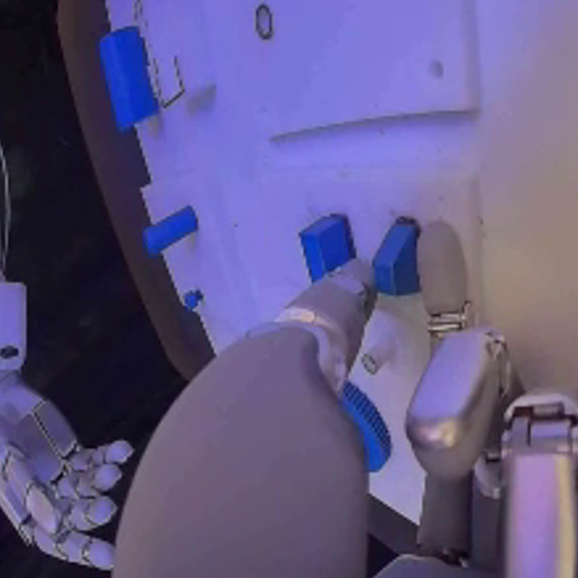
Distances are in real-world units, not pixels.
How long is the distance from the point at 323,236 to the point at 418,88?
0.192 ft

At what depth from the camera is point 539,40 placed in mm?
74

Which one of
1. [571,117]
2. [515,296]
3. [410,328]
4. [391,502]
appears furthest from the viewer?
[391,502]

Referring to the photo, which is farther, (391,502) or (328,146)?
(391,502)

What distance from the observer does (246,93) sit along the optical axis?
17.6cm

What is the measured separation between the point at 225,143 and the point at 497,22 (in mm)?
165

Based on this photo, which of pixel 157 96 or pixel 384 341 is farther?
pixel 157 96

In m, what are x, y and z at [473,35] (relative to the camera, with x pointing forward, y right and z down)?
(0.087, 0.048, -0.062)

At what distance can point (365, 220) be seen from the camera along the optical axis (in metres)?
0.142

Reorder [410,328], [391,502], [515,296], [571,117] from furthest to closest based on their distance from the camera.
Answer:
1. [391,502]
2. [410,328]
3. [515,296]
4. [571,117]

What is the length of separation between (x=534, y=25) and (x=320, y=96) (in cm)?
8.1

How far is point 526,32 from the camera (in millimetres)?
76

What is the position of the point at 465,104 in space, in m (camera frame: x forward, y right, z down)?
(0.094, 0.049, -0.046)

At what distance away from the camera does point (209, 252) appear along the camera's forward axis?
26.5 cm

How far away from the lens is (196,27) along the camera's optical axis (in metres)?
0.187

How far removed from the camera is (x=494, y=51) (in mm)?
85

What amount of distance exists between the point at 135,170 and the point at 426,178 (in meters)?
0.355

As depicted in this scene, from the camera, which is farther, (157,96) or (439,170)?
(157,96)

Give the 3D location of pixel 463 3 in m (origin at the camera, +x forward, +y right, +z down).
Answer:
(0.083, 0.043, -0.068)

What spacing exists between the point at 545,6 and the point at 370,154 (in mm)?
76

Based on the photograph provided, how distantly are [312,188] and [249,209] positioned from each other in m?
0.068

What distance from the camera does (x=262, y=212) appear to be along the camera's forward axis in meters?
0.209

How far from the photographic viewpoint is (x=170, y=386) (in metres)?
1.050
